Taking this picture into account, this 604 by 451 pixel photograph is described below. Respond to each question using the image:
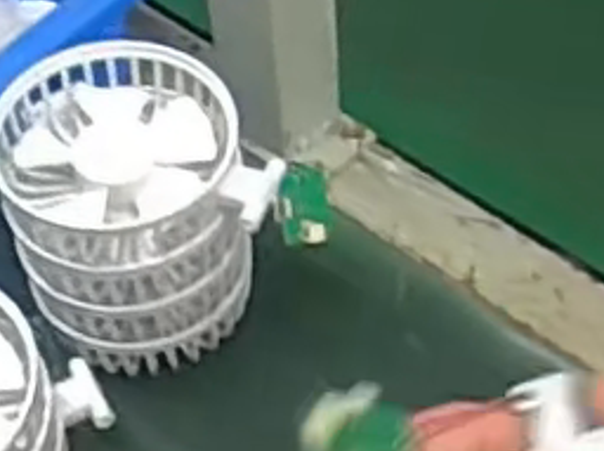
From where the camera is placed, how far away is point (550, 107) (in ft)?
2.454

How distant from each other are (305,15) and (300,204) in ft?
0.262

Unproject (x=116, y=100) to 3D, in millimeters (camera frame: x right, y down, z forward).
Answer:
(-70, -47, 497)

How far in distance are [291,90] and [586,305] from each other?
147mm

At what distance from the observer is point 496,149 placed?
758 millimetres

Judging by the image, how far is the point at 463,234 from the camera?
55.0 cm

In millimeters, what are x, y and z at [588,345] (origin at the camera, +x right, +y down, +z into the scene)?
(111, 47, 517)

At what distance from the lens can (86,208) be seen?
1.504 feet

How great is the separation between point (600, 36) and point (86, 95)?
342mm

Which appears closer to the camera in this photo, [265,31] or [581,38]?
[265,31]

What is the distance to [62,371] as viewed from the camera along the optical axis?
498mm

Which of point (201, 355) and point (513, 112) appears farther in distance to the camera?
point (513, 112)

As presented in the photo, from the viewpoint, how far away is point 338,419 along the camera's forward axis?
34.1 centimetres

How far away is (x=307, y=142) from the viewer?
22.72 inches

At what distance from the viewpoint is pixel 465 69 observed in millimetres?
753

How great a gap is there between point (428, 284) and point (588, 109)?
0.249 meters

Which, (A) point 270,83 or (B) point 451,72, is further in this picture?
(B) point 451,72

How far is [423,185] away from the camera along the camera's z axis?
56.6 centimetres

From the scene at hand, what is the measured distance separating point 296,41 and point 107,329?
0.138 metres

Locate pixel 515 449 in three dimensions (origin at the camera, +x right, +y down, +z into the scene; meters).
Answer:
(0.058, 0.061, 0.360)

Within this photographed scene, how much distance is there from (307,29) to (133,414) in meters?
0.169
